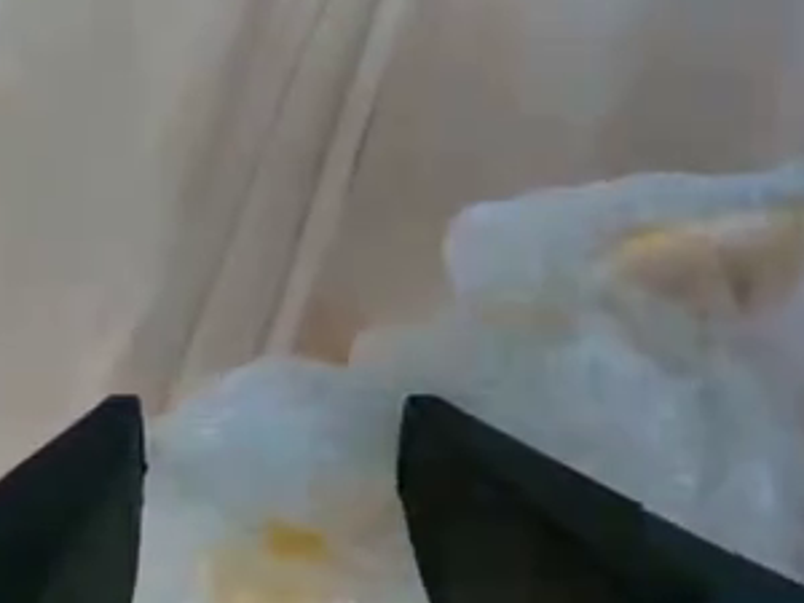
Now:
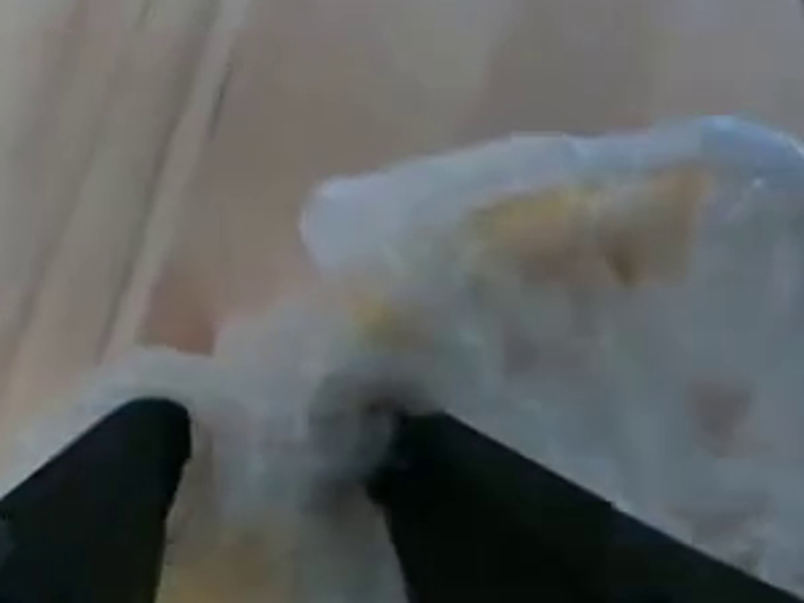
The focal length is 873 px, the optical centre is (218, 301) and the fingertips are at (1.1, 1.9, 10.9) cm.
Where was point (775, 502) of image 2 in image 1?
out of view
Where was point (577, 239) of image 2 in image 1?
[699, 263]
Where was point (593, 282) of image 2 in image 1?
[712, 300]
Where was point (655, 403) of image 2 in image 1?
[770, 407]
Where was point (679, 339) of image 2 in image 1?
[793, 351]
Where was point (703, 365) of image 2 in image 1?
out of view
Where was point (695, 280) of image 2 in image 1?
out of view
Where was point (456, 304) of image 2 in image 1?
[586, 317]
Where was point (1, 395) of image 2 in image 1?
[169, 395]
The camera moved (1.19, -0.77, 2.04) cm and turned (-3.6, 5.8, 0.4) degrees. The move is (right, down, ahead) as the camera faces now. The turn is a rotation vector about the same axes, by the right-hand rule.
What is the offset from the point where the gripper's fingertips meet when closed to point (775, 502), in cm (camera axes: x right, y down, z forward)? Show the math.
Match in image 1: out of view, so can't triangulate
Depth by eye ≈ 12.4 cm
Right of the camera = (x - centre x) · depth / focal length = (775 - 218) · 12.4 / 873 = 7.9 cm
Down from the camera = (y - centre y) · depth / focal length = (502 - 301) · 12.4 / 873 = 2.9 cm
From the fingertips = (right, down, depth) - fingertips = (7.9, 2.9, 12.4) - (1.1, 1.9, 10.9) = (6.8, 1.0, 1.5) cm
Between the fingers? no
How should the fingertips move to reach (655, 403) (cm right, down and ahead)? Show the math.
Match in image 1: (770, 407)
Lens distortion: small
Without the rotation = (770, 407) rotated by (3.6, -5.8, -0.4) degrees = (651, 344)
Parallax in y = 344 - 403 = -59 px
Pixels from centre = 344 - 301 = 43 px
Depth = (focal length · move down - pixels from centre · move ahead) / parallax = (873 · (-0.77) - 43 · 2.04) / (-59) = (-672.21 - 87.72) / (-59) = -759.93 / (-59) = 12.9 cm
Right of the camera = (x - centre x) · depth / focal length = (655 - 218) · 12.9 / 873 = 6.5 cm
Down from the camera = (y - centre y) · depth / focal length = (403 - 301) · 12.9 / 873 = 1.5 cm
From the fingertips = (right, down, depth) - fingertips = (6.5, 1.5, 12.9) - (1.1, 1.9, 10.9) = (5.4, -0.4, 2.0) cm
Between the fingers? no
